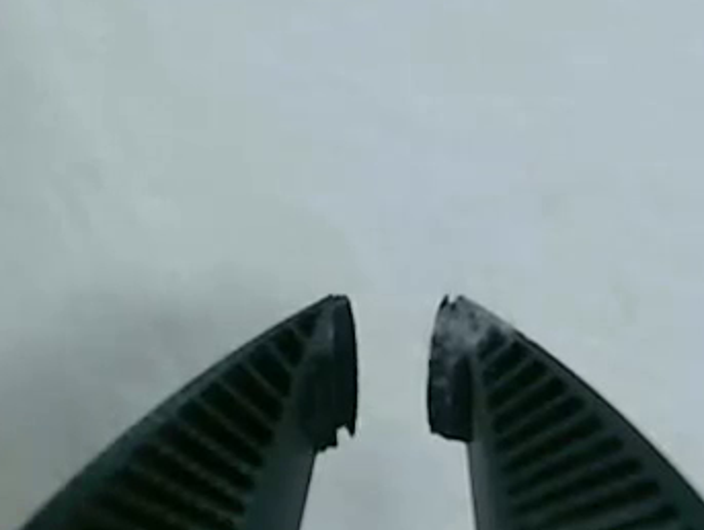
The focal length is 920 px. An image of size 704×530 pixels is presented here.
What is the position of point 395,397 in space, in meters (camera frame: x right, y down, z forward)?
(0.008, 0.025, 0.178)

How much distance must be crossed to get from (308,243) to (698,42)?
0.099 meters

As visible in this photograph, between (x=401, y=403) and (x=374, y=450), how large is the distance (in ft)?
0.033

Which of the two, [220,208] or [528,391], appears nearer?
[528,391]

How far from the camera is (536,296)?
0.606ft

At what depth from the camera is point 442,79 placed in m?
0.186

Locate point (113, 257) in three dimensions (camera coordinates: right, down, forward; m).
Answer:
(-0.042, -0.001, 0.171)

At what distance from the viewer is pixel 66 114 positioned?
6.77 inches

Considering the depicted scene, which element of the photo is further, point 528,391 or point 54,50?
point 54,50

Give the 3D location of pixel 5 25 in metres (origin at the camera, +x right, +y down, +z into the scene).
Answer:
(-0.062, -0.043, 0.172)

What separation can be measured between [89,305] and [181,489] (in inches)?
2.99

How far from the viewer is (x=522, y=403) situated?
0.366 ft

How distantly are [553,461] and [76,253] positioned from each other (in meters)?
0.100

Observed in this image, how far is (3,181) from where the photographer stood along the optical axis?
0.169 meters

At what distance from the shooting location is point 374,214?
0.180 m

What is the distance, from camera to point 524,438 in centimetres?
10.7

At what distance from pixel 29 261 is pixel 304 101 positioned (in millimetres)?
58

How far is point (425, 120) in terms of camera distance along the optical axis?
0.605ft

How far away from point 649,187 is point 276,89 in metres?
0.081

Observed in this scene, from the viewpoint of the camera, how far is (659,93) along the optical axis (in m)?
0.196

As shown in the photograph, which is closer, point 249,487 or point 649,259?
point 249,487
